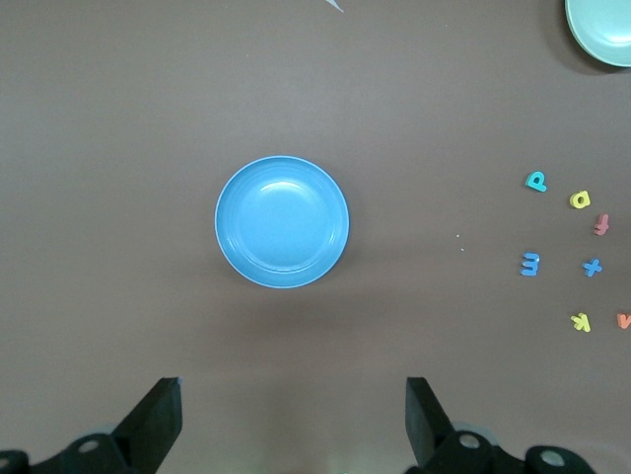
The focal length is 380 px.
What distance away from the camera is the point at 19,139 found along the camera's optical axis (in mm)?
555

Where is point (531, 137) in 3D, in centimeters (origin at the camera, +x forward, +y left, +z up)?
(57.0, -32.1, 15.6)

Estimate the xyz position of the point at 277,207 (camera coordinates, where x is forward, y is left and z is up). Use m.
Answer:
(0.578, 0.062, 0.051)

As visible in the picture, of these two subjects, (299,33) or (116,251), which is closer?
(299,33)

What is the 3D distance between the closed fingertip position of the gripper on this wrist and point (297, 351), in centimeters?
48.0

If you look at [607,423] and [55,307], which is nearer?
[55,307]

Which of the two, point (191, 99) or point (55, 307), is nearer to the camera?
point (191, 99)

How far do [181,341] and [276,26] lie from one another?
0.50 m

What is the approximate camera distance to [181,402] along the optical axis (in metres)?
0.64

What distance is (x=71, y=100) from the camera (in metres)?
0.55

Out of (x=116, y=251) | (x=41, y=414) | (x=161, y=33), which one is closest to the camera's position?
(x=161, y=33)

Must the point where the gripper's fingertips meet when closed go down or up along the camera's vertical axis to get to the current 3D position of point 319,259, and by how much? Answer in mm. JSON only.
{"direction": "up", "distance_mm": 35}

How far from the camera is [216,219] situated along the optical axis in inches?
21.93

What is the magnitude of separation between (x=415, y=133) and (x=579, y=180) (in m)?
0.27

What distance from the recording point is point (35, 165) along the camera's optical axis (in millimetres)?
563

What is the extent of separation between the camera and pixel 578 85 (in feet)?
1.83

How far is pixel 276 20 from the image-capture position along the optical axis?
0.53 m

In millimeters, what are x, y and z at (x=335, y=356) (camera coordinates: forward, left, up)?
(632, -28, -191)

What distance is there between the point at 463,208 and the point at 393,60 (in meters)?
0.24

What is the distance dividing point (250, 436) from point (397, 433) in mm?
256

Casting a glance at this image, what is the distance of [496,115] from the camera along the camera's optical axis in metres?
0.56

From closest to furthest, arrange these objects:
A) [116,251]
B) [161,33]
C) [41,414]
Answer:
[161,33] → [116,251] → [41,414]

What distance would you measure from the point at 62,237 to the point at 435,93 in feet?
1.98

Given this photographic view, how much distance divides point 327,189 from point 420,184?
0.14 metres

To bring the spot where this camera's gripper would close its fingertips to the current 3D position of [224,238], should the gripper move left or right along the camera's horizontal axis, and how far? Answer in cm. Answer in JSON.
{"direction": "left", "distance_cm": 13.0}

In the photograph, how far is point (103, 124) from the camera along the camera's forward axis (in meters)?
0.55

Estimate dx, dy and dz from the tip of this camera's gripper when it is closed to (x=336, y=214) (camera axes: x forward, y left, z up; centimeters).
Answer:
(41.0, -3.8, 10.2)
